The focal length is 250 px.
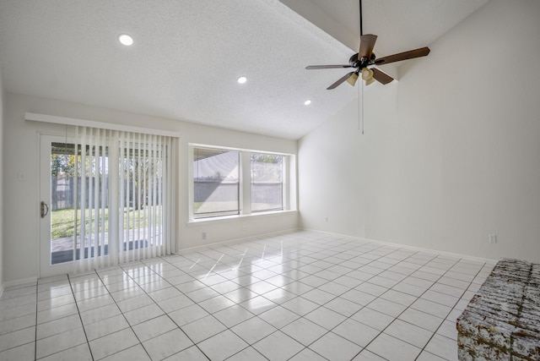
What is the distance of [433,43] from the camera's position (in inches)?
176

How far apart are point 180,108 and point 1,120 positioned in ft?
7.34

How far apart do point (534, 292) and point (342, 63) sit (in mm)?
3695

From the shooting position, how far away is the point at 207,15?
9.25ft

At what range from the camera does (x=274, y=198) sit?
6.90 metres

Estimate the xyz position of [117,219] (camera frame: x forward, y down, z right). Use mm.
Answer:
(4055, 626, -2458)

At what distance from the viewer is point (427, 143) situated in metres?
4.61

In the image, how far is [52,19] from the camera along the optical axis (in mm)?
2498

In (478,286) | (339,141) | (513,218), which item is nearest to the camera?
(478,286)

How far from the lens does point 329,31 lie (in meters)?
3.37

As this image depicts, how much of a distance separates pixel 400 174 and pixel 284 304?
11.9 ft

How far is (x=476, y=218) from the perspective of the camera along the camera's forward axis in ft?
13.4

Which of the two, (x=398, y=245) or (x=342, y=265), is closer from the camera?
(x=342, y=265)

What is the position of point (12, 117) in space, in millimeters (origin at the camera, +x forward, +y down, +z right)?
(3303, -832, -3389)

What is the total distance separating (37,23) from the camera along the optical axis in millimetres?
2512

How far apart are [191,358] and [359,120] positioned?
17.2 ft

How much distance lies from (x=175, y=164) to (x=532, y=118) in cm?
570

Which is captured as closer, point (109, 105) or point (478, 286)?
point (478, 286)

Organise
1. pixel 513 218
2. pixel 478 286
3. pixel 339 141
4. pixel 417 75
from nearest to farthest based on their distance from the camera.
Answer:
1. pixel 478 286
2. pixel 513 218
3. pixel 417 75
4. pixel 339 141

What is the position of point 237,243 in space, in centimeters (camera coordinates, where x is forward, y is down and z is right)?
(548, 138, -71)

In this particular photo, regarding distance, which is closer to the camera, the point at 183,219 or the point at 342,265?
the point at 342,265

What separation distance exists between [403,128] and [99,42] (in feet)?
16.5

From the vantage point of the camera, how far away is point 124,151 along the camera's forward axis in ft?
13.7
